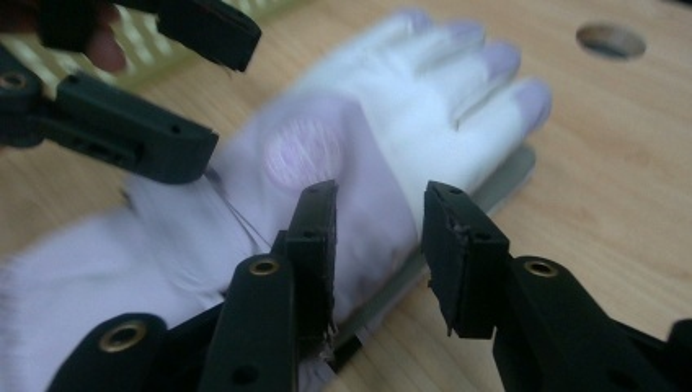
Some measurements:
(1) Please determine whether the point at 152,18 is closer to the camera than the point at 80,85. Return a boolean.
Solution: False
(2) The point at 283,131 — depth?
Solution: 11.6cm.
(3) For this photo, is the point at 655,33 or the glove at 392,105 closer to the camera? Write "skip" for anything that's not in the picture.
Solution: The glove at 392,105.
